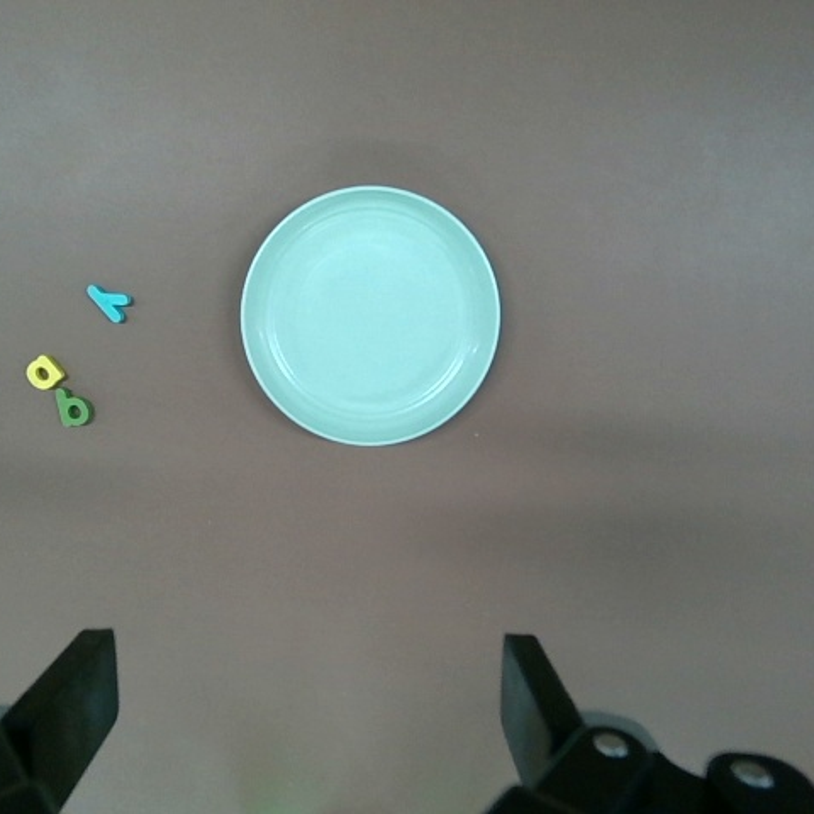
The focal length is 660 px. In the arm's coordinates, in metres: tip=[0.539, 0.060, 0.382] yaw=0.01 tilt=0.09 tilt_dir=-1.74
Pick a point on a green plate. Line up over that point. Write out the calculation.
Green plate: pixel (372, 309)
Going straight down, the gripper lands at: (347, 390)
Error right in the image ≈ 0.020 m
Error up in the image ≈ 0.065 m
Image right, in the arm's axes = (cos(yaw), sin(yaw)) = (cos(0.01), sin(0.01)) = (1.000, 0.010)
Image up, in the arm's axes = (-sin(yaw), cos(yaw)) = (-0.010, 1.000)
Move = error right × image right + error up × image up = 0.020 × (1.000, 0.010) + 0.065 × (-0.010, 1.000) = (0.019, 0.065) m
New position = tip + move = (0.539, 0.060) + (0.019, 0.065) = (0.558, 0.125) m
Distance to move = √(0.019² + 0.065²) = 0.068 m
Lined up before the move (within 0.02 m)? 0.068 ≥ 0.02, so no
